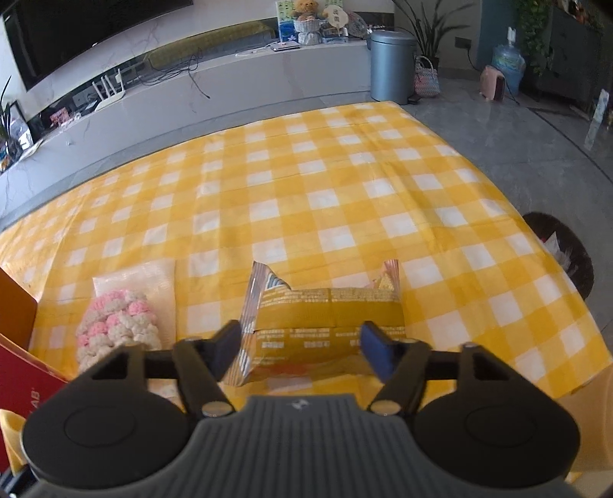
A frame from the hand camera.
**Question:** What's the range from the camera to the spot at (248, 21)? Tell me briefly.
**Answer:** The spot at (248, 21) lies at roughly 1125 millimeters from the camera.

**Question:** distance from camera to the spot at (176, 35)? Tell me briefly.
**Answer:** The z-distance from the camera to the spot at (176, 35) is 1076 millimeters.

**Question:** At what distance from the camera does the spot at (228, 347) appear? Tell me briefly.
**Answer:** The range from the camera to the spot at (228, 347) is 104 millimeters.

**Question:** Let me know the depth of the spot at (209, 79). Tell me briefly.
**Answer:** The camera is separated from the spot at (209, 79) by 1155 millimeters.

